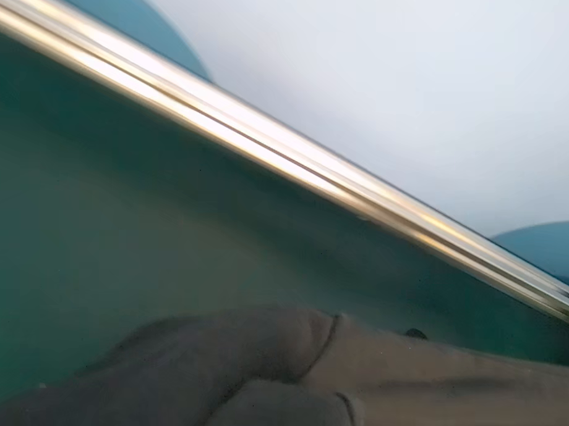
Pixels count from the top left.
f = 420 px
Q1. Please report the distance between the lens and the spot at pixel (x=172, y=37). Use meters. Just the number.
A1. 0.375

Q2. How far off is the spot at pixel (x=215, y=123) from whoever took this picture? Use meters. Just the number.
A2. 0.384

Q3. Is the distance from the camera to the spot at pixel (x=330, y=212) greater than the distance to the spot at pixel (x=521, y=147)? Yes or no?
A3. Yes.

